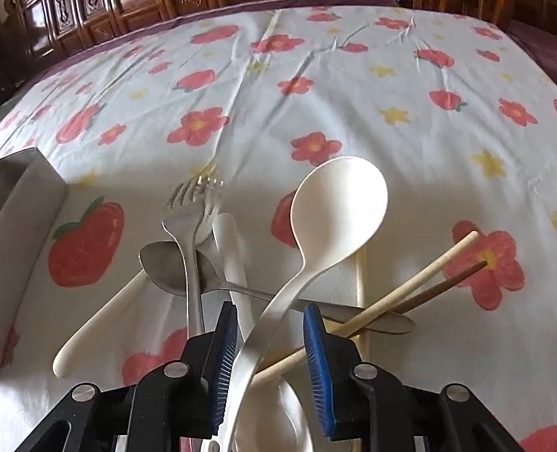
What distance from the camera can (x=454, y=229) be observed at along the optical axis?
16.0 centimetres

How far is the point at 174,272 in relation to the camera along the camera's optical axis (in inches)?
6.17

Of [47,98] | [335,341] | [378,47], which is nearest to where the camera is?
[335,341]

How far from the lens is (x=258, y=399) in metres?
0.118

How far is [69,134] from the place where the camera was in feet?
1.030

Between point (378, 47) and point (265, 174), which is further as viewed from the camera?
point (378, 47)

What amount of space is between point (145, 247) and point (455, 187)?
7.65 inches

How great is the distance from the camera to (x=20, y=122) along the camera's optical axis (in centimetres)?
42.7

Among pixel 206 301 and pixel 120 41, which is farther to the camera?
pixel 120 41

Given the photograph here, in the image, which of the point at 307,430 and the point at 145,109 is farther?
the point at 145,109

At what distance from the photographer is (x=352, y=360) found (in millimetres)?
84

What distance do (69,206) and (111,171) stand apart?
0.052 metres

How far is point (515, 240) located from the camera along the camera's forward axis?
14.8cm

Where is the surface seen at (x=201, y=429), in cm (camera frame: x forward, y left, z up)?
(6.3, 1.9, -5.1)

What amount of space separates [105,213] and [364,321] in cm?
20.1

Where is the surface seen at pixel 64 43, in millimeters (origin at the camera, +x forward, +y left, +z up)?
(1076, 1084, 955)

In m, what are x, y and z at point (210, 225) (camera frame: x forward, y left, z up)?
(0.170, 0.038, 0.000)

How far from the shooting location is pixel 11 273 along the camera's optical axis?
6.74 inches

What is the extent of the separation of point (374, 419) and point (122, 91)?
1.427 ft

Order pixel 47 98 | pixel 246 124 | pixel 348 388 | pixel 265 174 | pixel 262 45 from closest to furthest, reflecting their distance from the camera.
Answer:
1. pixel 348 388
2. pixel 265 174
3. pixel 246 124
4. pixel 262 45
5. pixel 47 98

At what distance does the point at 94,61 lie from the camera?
0.496 metres

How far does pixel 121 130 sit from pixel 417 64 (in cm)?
32.2

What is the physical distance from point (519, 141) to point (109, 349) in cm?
33.8
